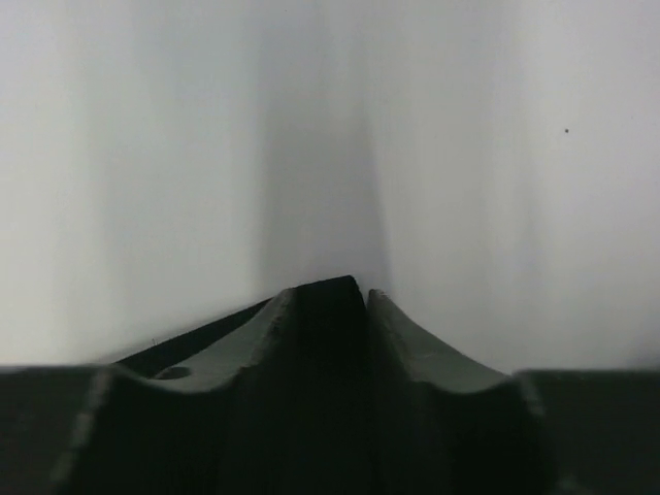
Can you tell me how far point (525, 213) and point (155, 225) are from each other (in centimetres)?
14.0

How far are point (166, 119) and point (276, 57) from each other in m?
0.047

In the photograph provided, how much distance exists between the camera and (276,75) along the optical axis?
147 mm

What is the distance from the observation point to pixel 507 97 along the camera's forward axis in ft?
0.487

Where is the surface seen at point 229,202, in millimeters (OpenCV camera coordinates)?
(-39, -18, 150)

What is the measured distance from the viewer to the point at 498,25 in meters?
0.146

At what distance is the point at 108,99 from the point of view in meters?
0.147

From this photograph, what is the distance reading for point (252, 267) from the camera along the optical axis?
0.152 m

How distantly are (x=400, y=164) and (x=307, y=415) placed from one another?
0.099 meters

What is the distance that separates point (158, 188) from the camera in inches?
5.89

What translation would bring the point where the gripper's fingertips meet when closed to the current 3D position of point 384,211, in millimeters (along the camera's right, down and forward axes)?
(20, -31, 2)

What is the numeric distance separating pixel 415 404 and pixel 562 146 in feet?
0.433

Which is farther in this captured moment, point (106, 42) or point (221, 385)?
point (106, 42)

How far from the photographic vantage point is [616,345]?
0.156m

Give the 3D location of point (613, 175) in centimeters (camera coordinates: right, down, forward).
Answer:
(10.6, -2.8, 15.1)

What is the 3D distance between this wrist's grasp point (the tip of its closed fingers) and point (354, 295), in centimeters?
0.9

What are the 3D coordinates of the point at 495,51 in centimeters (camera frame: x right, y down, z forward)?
(5.9, -7.3, 14.7)

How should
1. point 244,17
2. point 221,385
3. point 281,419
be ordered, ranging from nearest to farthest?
point 221,385
point 281,419
point 244,17

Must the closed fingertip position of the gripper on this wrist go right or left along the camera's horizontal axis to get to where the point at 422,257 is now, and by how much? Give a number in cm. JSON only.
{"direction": "right", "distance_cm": 3.4}

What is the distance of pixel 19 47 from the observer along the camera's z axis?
5.74 inches

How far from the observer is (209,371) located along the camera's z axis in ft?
0.247

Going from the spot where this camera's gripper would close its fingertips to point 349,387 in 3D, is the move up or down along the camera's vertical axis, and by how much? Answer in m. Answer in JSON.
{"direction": "down", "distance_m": 0.033}

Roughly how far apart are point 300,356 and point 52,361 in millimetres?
98

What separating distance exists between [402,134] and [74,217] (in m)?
0.127

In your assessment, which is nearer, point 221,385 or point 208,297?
point 221,385

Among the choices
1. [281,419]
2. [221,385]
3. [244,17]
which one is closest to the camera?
[221,385]

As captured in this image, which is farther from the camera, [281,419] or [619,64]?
[619,64]
